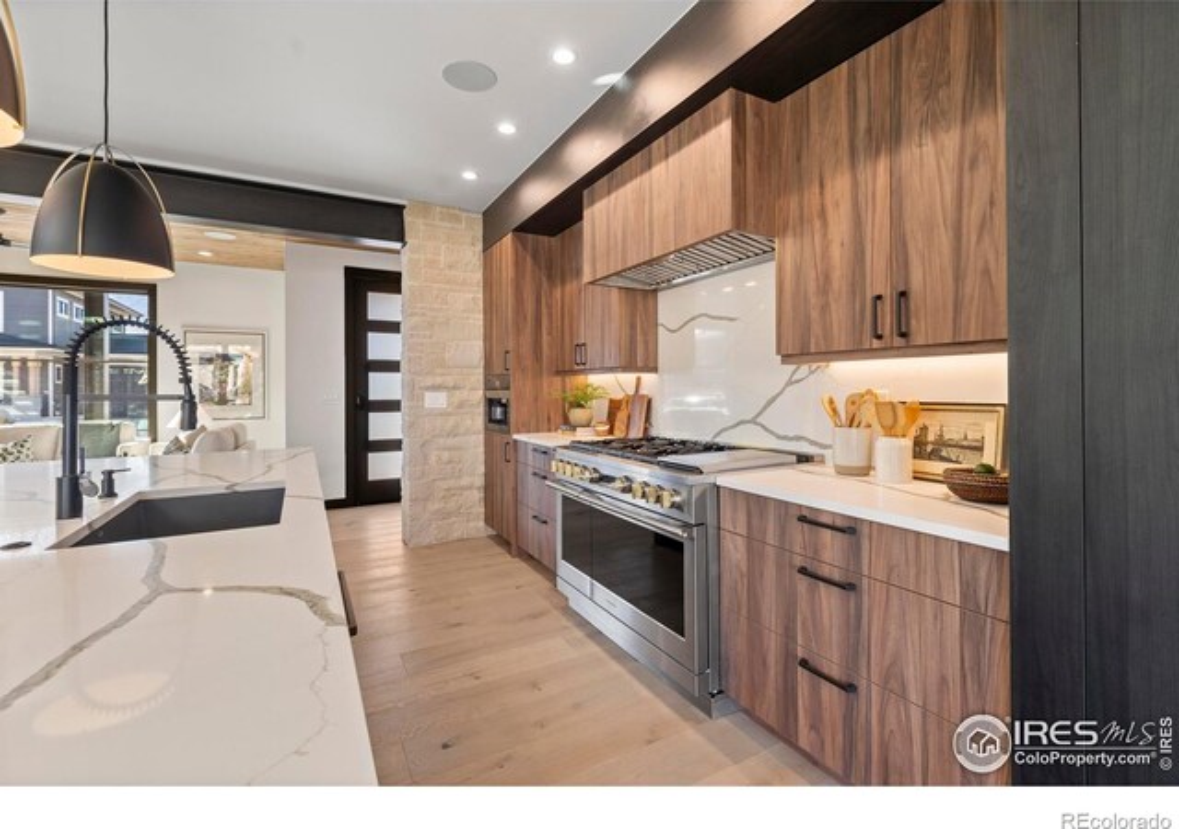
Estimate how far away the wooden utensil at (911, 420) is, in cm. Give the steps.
Endpoints: (912, 401), (911, 436)
True size: about 12.4 cm
Size in the image = sqrt((912 - 911)^2 + (436 - 401)^2) = 35 px
Focal length: about 520 px
Depth = focal length * true size / size in the image = 520 * 12.4 / 35 = 184.2 cm
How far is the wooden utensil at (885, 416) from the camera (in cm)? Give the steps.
Endpoints: (887, 400), (887, 436)
True size: about 13.0 cm
Size in the image = 436 - 400 = 36 px
Depth = focal length * true size / size in the image = 520 * 13.0 / 36 = 187.8 cm
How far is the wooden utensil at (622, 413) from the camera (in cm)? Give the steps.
Endpoints: (625, 395), (618, 437)
True size: about 28.5 cm
Size in the image = sqrt((625 - 618)^2 + (437 - 395)^2) = 43 px
Depth = focal length * true size / size in the image = 520 * 28.5 / 43 = 344.7 cm
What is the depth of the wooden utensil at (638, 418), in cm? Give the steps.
Endpoints: (642, 393), (636, 439)
True size: about 29.1 cm
Size in the image = sqrt((642 - 636)^2 + (439 - 393)^2) = 46 px
Depth = focal length * true size / size in the image = 520 * 29.1 / 46 = 329.0 cm
